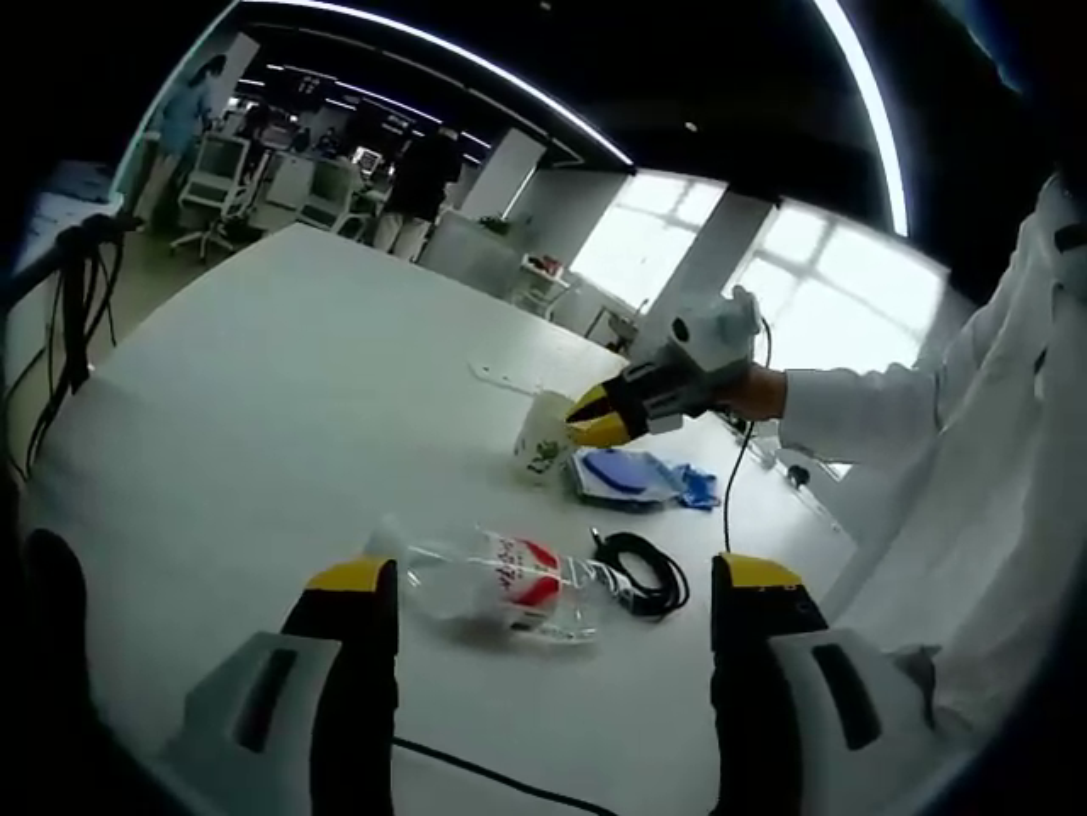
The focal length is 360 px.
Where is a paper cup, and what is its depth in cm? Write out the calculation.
Location: (540, 449)
Edge pixels: (531, 482), (563, 394)
Apparent size = sqrt((563 - 531)^2 + (482 - 394)^2) = 94 px
True size: about 9.9 cm
Depth = focal length * true size / apparent size = 360 * 9.9 / 94 = 37.9 cm
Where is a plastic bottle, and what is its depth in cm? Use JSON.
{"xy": [478, 577], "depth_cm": 17.9}
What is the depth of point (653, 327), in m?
3.345
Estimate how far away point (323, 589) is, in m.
0.073
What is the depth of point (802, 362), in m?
2.169
